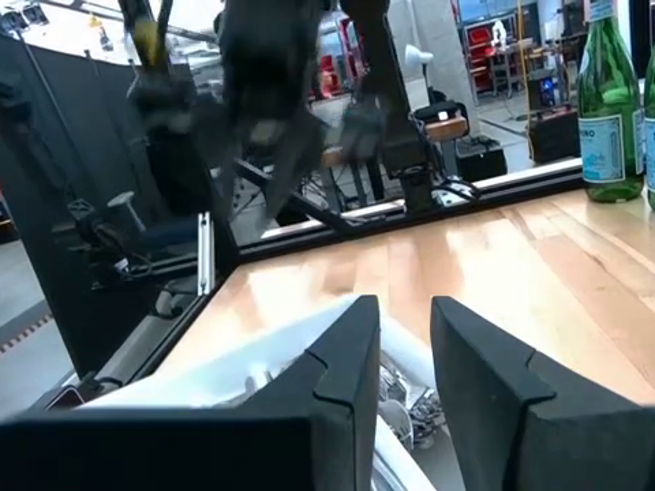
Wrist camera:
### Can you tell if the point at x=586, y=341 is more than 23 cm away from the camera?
Yes.

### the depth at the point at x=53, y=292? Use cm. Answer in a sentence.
The distance from the camera to the point at x=53, y=292 is 205.5 cm.

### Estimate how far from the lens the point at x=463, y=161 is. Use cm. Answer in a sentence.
From the lens, the point at x=463, y=161 is about 246.0 cm away.

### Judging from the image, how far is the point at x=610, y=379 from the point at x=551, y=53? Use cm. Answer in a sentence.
The actual distance between the point at x=610, y=379 and the point at x=551, y=53 is close to 497.9 cm.

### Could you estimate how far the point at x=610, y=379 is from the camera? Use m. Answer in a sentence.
Seen from the camera, the point at x=610, y=379 lies at a depth of 0.309 m.

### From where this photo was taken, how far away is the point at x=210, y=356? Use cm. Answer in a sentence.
In this image, the depth of the point at x=210, y=356 is roughly 43.1 cm.

